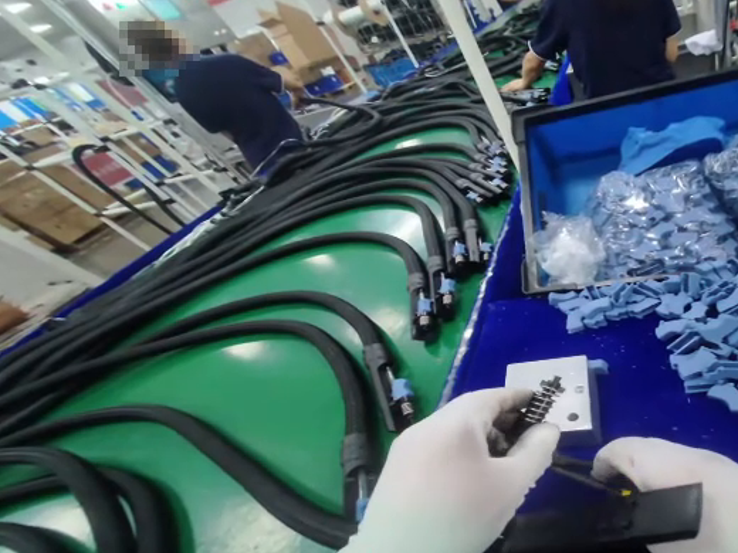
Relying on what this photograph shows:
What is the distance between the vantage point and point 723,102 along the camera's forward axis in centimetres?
60.2

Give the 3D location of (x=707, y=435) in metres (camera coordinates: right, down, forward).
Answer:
(0.284, 0.185, 0.304)

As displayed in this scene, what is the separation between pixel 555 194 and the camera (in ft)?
2.614

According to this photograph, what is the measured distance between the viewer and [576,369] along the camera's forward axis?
15.51 inches

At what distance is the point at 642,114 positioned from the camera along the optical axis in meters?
0.672

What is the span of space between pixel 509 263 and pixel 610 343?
1.061 feet

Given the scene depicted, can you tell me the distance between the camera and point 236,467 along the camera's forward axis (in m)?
0.684

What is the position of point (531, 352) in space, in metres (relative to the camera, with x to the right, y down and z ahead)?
(0.189, 0.122, 0.521)

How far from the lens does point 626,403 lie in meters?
0.383

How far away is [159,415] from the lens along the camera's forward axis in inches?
35.44

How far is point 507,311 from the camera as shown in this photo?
60.2cm

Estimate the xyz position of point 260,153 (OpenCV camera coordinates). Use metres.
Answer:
(-0.458, -0.763, 2.624)

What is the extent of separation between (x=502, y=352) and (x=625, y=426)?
0.210m

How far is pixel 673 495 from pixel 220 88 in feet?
8.383

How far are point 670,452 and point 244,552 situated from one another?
1.752 feet

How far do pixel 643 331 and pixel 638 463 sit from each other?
0.272 meters

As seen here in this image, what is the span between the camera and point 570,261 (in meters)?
0.589
